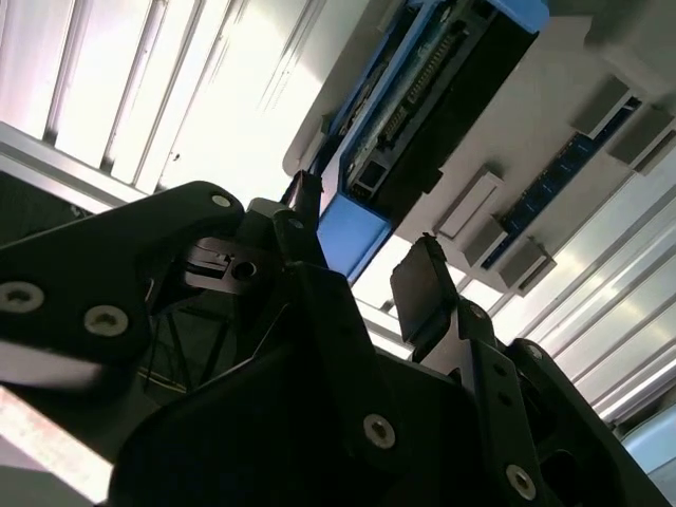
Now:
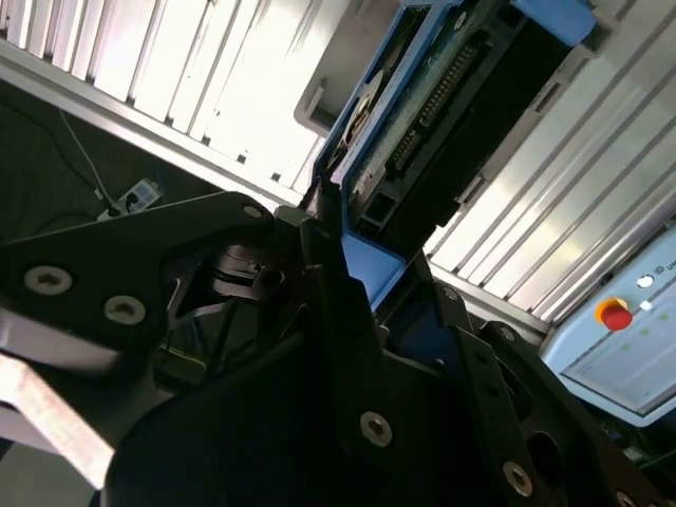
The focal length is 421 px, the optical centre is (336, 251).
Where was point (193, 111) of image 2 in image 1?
[141, 153]
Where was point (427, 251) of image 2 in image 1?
hidden
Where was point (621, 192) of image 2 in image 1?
out of view
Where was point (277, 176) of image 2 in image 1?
hidden
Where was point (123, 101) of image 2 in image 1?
[39, 139]
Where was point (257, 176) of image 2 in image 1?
hidden
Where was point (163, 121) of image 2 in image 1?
[98, 168]
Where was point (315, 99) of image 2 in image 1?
[313, 145]
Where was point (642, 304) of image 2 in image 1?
out of view
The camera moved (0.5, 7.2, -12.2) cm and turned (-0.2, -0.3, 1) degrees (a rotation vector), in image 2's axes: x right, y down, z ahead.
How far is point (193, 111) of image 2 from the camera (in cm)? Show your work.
Match in image 1: (141, 153)
Lens distortion: small
With the camera's turn undone = (141, 153) rotated by (0.2, 0.3, -1) degrees = (142, 155)
Shift in x = 142 - 193 = -51 px
Pixels from centre = 142 - 336 = -194 px
Depth = (focal length · move right - pixels from centre · move ahead) / shift = (421 · 0.5 - (-194) · (-12.2)) / (-51) = (210.5 - 2366.8) / (-51) = -2156.3 / (-51) = 42.3 cm
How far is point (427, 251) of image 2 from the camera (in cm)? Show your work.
Match in image 1: hidden, so can't triangulate
Estimated depth ≈ 49.2 cm
